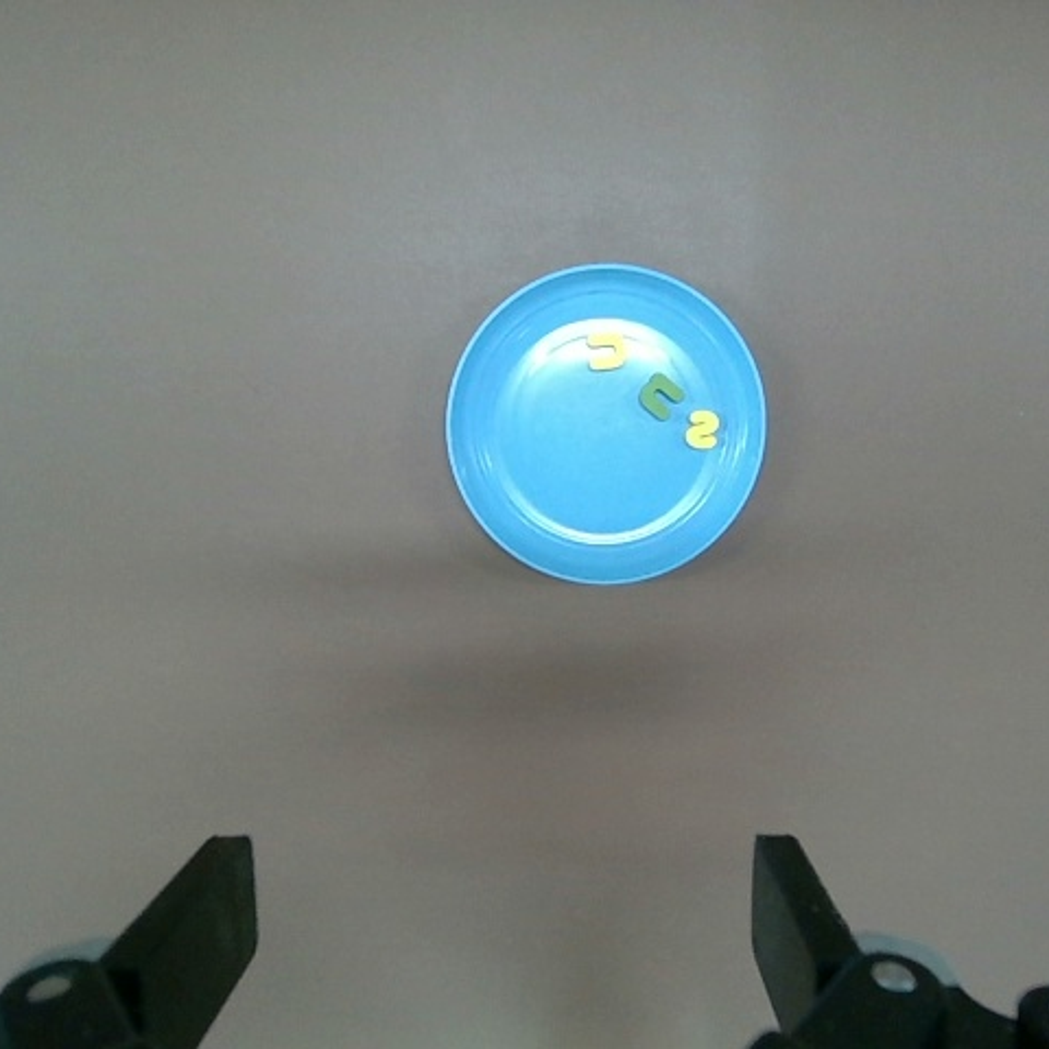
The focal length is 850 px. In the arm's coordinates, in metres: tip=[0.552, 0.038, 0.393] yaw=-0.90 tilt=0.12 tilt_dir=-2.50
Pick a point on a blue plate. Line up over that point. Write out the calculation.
Blue plate: at (608, 405)
Where the gripper would land: (545, 502)
Error right in the picture ≈ 0.041 m
Error up in the picture ≈ 0.060 m
Picture right, in the arm's axes = (cos(yaw), sin(yaw)) = (cos(-0.90), sin(-0.90)) = (0.622, -0.783)
Picture up, in the arm's axes = (-sin(yaw), cos(yaw)) = (0.783, 0.622)
Move = error right × picture right + error up × picture up = 0.041 × (0.622, -0.783) + 0.060 × (0.783, 0.622) = (0.072, 0.005) m
New position = tip + move = (0.552, 0.038) + (0.072, 0.005) = (0.624, 0.043) m
Distance to move = √(0.072² + 0.005²) = 0.072 m
Lined up to begin with (within 0.02 m)? 0.072 ≥ 0.02, so no
